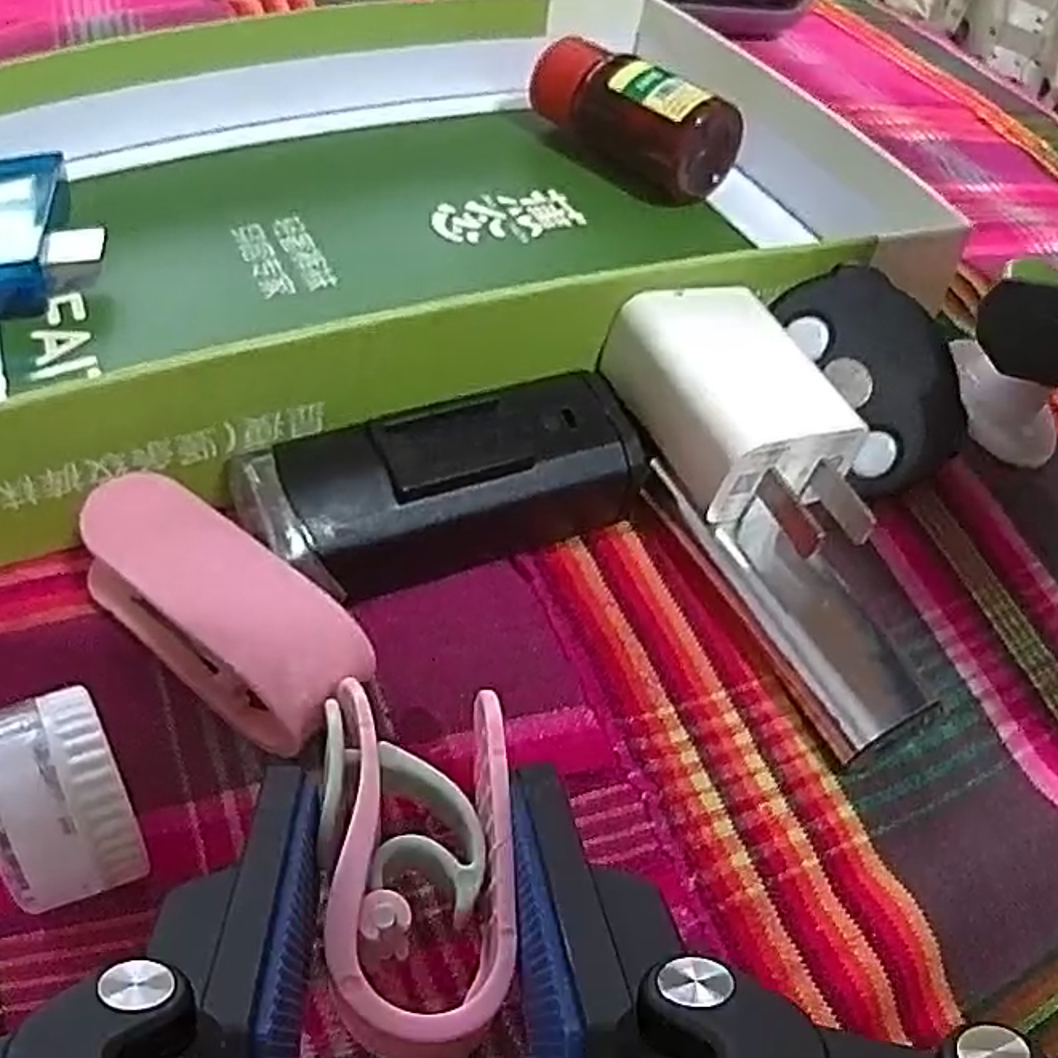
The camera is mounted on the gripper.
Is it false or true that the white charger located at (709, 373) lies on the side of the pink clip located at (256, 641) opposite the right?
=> false
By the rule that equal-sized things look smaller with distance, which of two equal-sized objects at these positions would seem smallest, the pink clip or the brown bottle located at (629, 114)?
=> the brown bottle
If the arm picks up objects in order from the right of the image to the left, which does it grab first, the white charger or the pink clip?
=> the white charger
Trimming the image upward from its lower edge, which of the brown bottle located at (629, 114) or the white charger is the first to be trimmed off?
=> the white charger
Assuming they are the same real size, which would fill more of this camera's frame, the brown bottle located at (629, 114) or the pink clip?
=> the pink clip
